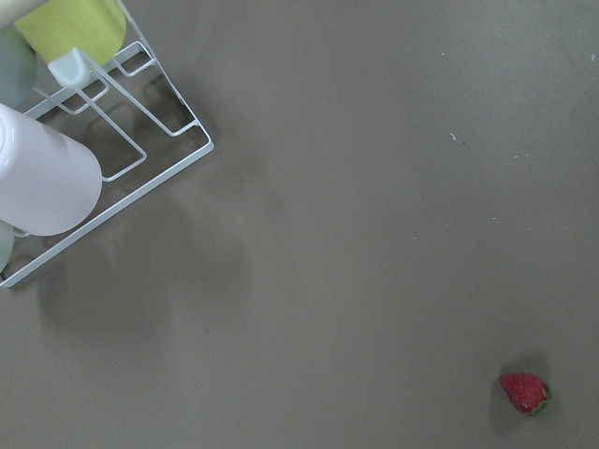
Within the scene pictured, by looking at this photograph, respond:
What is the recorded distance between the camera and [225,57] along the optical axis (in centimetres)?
43.2

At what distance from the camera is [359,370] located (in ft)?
1.205

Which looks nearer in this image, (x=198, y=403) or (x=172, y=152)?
(x=198, y=403)

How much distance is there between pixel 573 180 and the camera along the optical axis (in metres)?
0.398

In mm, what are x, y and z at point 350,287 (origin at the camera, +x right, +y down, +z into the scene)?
(44, 53, 382)

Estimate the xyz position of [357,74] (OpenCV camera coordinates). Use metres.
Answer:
(0.057, -0.149, 0.425)

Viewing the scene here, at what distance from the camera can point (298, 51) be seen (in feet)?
1.414

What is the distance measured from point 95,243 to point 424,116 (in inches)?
12.88

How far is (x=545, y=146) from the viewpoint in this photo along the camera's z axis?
405mm

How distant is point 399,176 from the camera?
402mm

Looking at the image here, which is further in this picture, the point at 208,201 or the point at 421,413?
the point at 208,201

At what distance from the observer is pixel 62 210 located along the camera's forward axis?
0.295 meters

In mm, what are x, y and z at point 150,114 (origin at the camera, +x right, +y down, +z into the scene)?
(-124, -93, 360)

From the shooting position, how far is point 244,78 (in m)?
0.426

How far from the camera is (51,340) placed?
37.8 centimetres

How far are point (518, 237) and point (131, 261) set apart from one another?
13.68 inches

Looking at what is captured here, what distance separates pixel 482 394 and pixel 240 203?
265mm

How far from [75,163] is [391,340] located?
280mm

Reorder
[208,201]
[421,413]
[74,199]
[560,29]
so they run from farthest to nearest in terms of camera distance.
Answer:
[560,29], [208,201], [421,413], [74,199]

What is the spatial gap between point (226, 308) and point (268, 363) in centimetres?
5.9

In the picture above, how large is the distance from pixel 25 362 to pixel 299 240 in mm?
259

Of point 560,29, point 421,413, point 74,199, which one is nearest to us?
point 74,199
